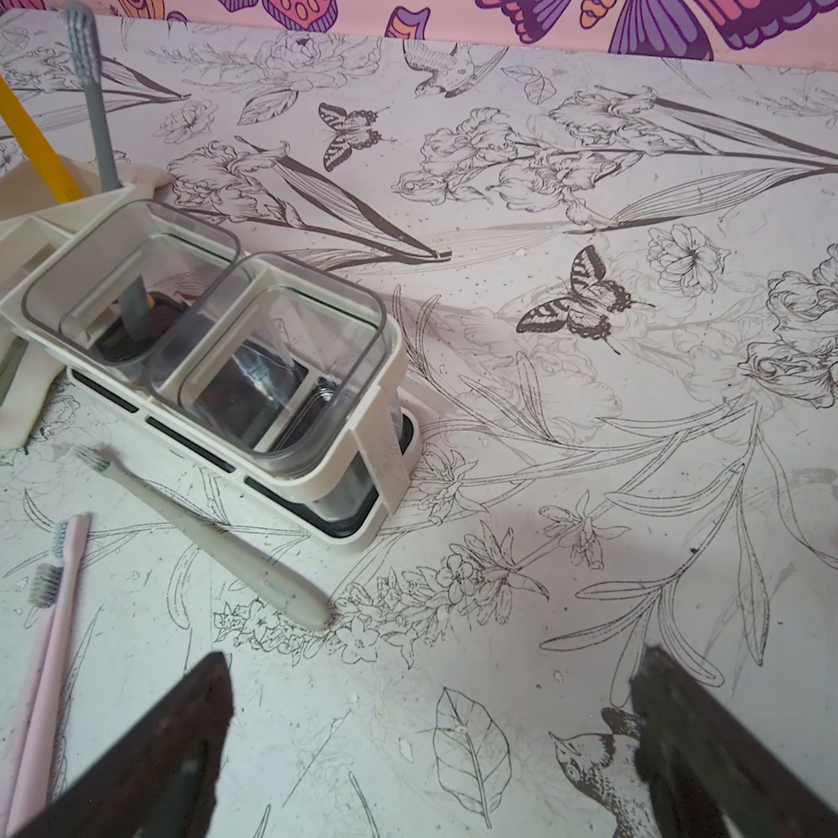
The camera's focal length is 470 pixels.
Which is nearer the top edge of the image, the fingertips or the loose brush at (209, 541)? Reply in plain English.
The loose brush at (209, 541) is nearer the top of the image than the fingertips.
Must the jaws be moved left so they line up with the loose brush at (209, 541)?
yes
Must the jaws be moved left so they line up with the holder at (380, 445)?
yes
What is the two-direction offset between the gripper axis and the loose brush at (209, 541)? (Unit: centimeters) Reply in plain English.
The in-plane displacement from the gripper axis to the loose brush at (209, 541) amounts to 12.2 centimeters left and 8.4 centimeters down.
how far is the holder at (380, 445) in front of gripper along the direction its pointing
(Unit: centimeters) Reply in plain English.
The forward offset of the holder at (380, 445) from the gripper's fingertips along the tool axis is 11.4 centimeters.
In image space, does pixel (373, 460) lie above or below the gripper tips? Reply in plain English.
Pixel (373, 460) appears above the gripper tips in the picture.
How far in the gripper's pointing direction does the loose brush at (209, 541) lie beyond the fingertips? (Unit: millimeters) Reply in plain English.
Ignoring sideways offset, the loose brush at (209, 541) is ahead of the fingertips along the approach axis by 135 millimeters.
